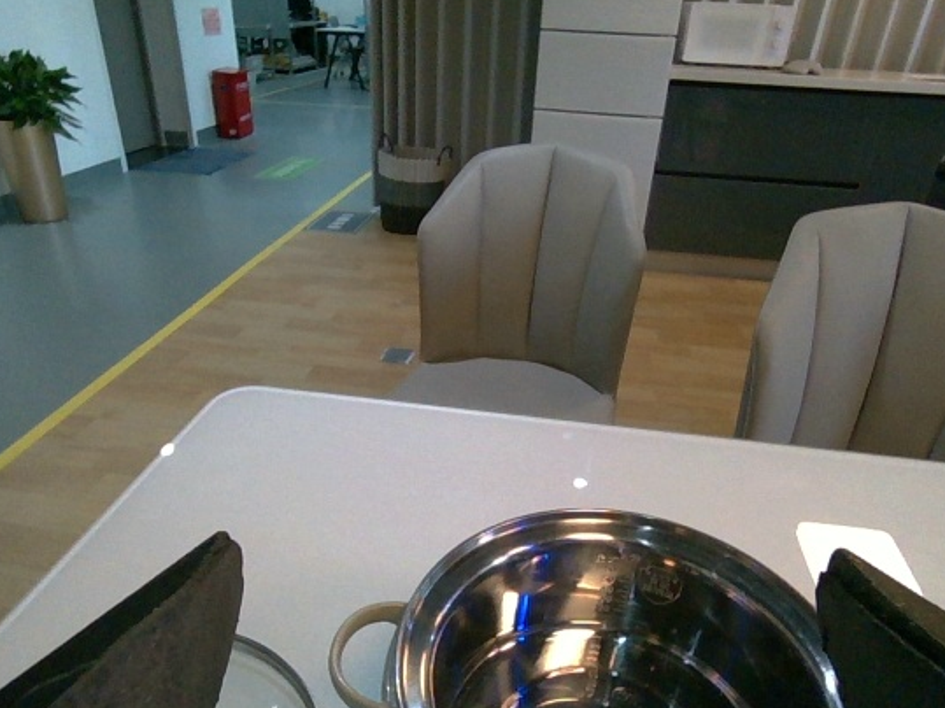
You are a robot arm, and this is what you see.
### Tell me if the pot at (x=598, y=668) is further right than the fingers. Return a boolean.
true

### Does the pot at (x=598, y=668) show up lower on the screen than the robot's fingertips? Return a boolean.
true

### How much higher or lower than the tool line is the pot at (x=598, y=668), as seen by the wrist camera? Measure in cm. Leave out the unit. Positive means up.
-29.7

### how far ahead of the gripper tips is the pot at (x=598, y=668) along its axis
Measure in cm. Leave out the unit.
23.2

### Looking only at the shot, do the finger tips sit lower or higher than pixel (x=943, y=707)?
higher

